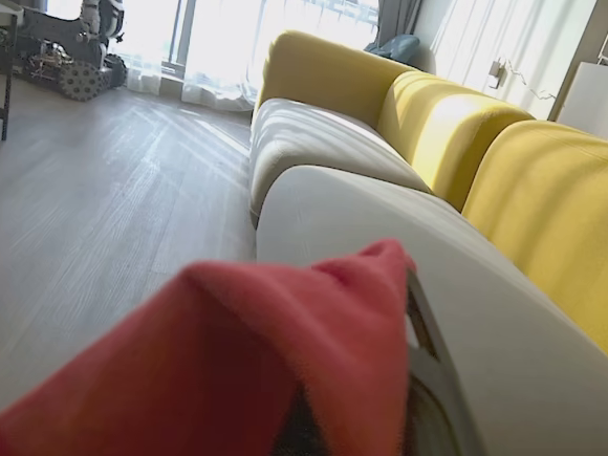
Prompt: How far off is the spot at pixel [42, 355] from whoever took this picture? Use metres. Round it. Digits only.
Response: 1.1

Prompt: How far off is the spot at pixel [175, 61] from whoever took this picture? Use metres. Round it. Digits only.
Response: 3.6

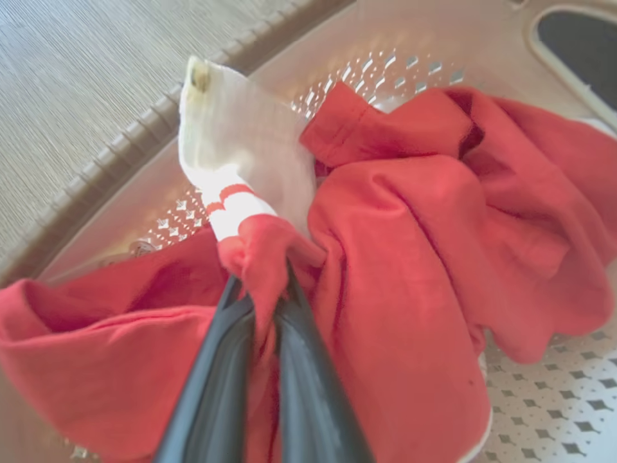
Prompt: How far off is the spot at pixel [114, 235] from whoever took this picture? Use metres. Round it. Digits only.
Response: 0.1

